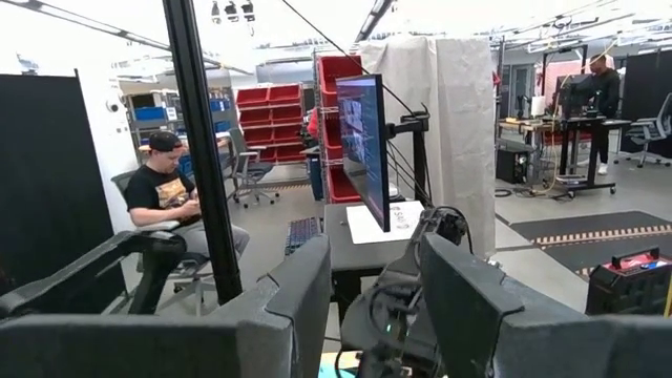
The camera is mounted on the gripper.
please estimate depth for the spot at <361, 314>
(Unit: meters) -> 0.46 m
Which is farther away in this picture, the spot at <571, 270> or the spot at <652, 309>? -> the spot at <571, 270>
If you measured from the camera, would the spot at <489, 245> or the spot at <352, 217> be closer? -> the spot at <352, 217>
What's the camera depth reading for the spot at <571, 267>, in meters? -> 2.56 m
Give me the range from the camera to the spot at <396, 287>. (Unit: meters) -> 0.50 m
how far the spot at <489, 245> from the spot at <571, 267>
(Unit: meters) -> 0.62 m
